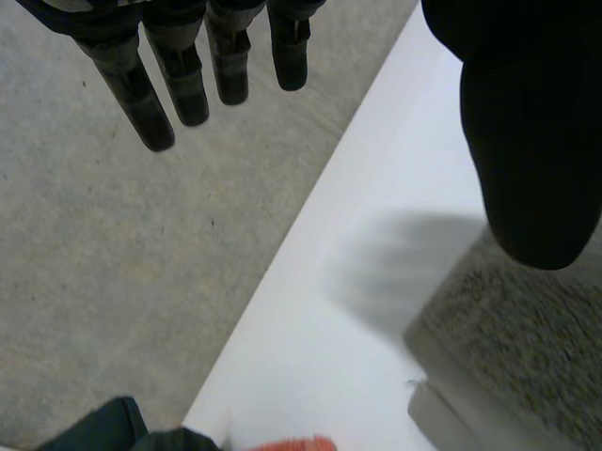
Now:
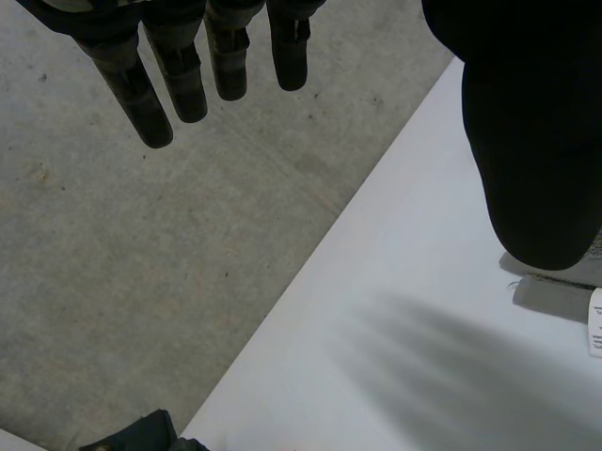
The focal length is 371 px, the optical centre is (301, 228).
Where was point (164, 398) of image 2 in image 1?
[159, 377]
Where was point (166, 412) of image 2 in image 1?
[129, 399]
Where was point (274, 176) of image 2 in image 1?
[254, 93]
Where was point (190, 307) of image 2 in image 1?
[174, 267]
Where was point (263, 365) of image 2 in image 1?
[269, 324]
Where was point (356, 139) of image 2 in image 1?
[353, 38]
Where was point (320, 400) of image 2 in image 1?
[344, 358]
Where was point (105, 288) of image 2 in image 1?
[64, 255]
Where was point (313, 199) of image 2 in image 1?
[308, 119]
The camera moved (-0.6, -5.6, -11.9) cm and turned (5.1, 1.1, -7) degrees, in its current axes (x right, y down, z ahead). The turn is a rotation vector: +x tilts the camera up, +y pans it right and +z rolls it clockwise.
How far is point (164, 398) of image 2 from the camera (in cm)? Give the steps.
In image 1: (159, 377)
Lens distortion: small
Without the rotation = (159, 377) rotated by (-5.1, -1.1, 7) degrees = (125, 398)
Disparity in x = 125 - 164 = -39 px
Pixels from centre = 125 - 301 = -176 px
Depth = (focal length · move right - pixels from centre · move ahead) / disparity = (371 · (-0.6) - (-176) · (-11.9)) / (-39) = (-222.6 - 2094.4) / (-39) = -2317 / (-39) = 59.4 cm
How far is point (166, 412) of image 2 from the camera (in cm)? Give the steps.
In image 1: (129, 399)
Lens distortion: small
Without the rotation = (129, 399) rotated by (-5.1, -1.1, 7) degrees = (90, 418)
Disparity in x = 90 - 166 = -76 px
Pixels from centre = 90 - 301 = -211 px
Depth = (focal length · move right - pixels from centre · move ahead) / disparity = (371 · (-0.6) - (-211) · (-11.9)) / (-76) = (-222.6 - 2510.9) / (-76) = -2733.5 / (-76) = 36.0 cm
